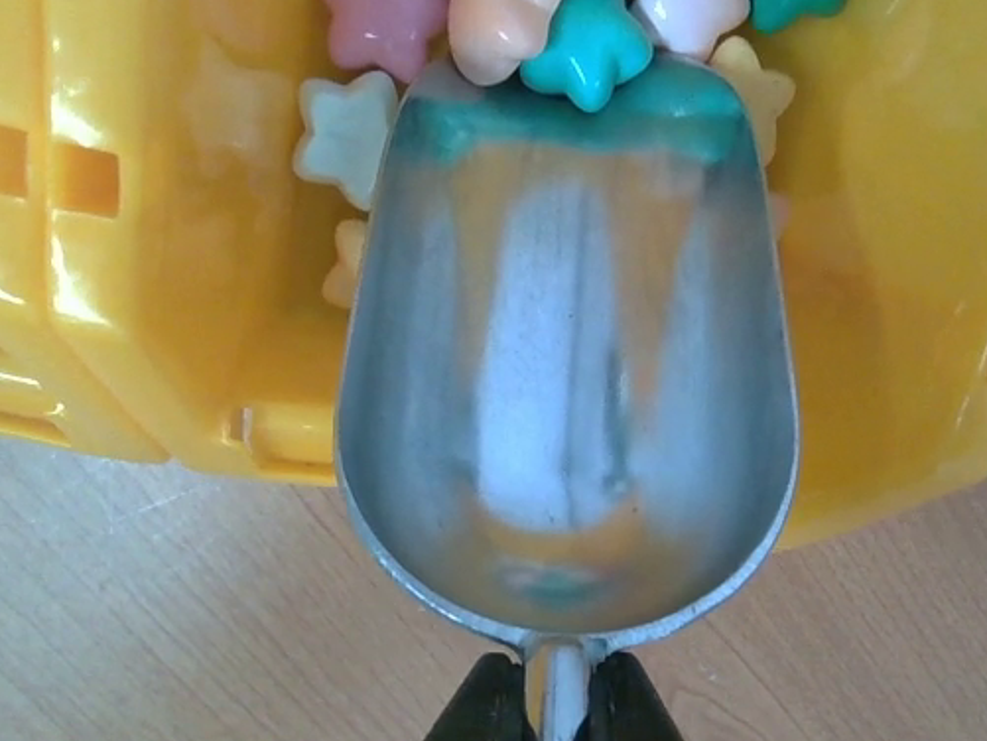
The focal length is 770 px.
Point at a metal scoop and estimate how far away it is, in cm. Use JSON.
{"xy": [562, 345], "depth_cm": 10.1}
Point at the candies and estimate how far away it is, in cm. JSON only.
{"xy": [586, 6], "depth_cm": 11.4}
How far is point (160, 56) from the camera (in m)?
0.08
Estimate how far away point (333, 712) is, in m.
0.20
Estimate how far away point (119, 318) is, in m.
0.09
